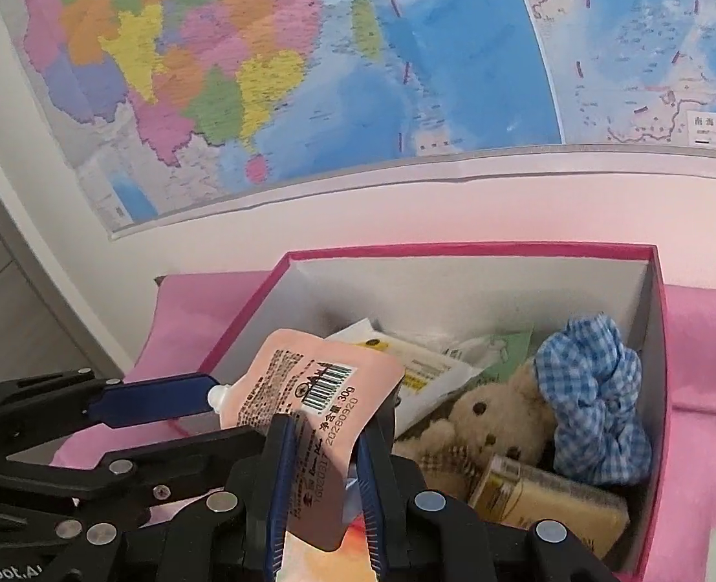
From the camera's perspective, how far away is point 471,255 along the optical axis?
0.250 metres

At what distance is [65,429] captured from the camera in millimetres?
126

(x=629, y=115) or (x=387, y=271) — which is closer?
(x=629, y=115)

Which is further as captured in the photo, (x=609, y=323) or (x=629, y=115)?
(x=629, y=115)

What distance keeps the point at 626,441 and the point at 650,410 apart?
29mm

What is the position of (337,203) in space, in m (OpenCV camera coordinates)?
(-0.017, -0.078, 0.348)

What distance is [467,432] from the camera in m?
0.176

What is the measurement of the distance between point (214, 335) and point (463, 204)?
14.21 inches

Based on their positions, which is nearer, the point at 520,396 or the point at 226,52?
the point at 520,396

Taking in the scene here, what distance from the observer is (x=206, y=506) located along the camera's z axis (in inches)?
2.67

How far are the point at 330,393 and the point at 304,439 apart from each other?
16 millimetres

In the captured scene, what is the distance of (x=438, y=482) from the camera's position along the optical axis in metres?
0.177

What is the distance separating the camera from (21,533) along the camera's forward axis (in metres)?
0.051

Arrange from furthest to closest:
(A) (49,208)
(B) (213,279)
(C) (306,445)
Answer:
(A) (49,208)
(B) (213,279)
(C) (306,445)

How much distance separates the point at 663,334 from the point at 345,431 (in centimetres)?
15.1

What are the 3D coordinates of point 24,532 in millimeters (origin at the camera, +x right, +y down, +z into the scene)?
(-73, 52, 52)

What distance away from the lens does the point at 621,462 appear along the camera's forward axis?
0.441ft

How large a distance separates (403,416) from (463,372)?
0.164 ft

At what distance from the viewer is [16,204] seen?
3.209ft

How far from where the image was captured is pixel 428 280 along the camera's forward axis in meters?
0.283

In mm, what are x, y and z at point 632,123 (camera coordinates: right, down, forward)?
(164, -102, 180)

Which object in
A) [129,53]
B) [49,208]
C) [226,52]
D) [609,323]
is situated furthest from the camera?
[49,208]

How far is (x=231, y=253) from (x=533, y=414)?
41.5 centimetres
